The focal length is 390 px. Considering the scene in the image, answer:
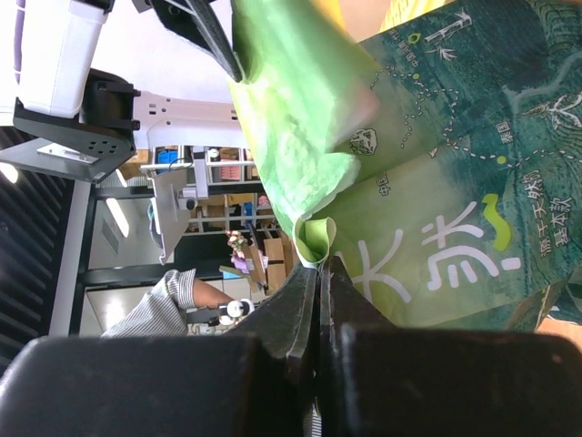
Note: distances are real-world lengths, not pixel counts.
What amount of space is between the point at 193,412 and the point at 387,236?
0.405 feet

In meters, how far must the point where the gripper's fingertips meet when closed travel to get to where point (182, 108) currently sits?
0.44

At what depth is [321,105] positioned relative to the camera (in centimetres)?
13.1

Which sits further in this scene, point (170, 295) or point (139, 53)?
point (170, 295)

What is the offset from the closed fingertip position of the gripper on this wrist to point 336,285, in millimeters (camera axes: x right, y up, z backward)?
(2, -2, 42)

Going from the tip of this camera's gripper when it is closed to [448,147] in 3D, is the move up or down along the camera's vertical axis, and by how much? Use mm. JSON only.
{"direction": "up", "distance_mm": 45}

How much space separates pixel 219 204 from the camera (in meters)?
5.62

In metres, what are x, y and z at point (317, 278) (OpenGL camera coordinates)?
(0.008, -0.018, -0.117)

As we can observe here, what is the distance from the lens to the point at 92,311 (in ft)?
13.71

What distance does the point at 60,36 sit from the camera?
35.6cm

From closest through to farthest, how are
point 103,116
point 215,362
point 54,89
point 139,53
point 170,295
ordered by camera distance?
point 215,362, point 54,89, point 103,116, point 139,53, point 170,295

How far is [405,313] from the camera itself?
0.460 ft

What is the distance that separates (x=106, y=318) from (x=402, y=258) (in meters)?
4.67

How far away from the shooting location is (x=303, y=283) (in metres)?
0.11

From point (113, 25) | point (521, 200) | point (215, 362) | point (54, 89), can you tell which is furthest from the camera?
point (113, 25)

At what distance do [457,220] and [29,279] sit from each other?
4307 millimetres

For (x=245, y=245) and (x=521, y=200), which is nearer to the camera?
(x=521, y=200)

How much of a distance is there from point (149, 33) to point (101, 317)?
4108 millimetres

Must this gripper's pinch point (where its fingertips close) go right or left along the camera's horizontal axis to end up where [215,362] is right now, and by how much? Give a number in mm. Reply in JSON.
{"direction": "left", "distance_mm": 16}

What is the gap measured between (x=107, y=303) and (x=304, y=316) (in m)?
4.67

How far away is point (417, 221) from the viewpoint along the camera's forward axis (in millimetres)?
146

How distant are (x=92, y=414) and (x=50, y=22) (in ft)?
1.33

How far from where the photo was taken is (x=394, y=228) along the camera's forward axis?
0.15 metres

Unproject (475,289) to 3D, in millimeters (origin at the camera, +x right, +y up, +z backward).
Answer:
(68, -26, -140)

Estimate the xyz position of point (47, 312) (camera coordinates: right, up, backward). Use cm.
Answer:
(-231.5, -89.9, -387.2)

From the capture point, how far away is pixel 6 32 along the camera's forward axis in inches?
30.20

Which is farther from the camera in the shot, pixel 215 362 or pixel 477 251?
pixel 477 251
